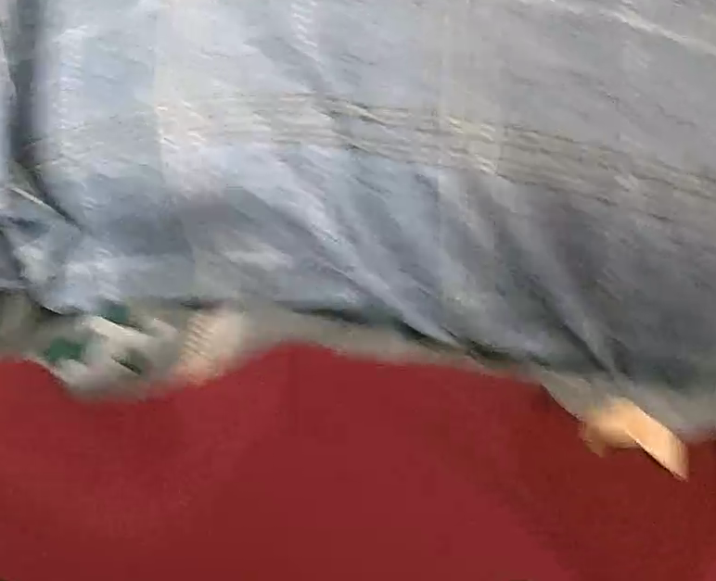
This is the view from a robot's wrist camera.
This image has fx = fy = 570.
| depth to point (292, 104) | 26.6 cm |
| depth to point (554, 206) | 24.9 cm |
| depth to point (644, 513) | 18.7 cm |
| depth to point (702, 577) | 16.0 cm |
| depth to point (96, 463) | 19.1 cm |
| depth to point (668, 562) | 16.7 cm |
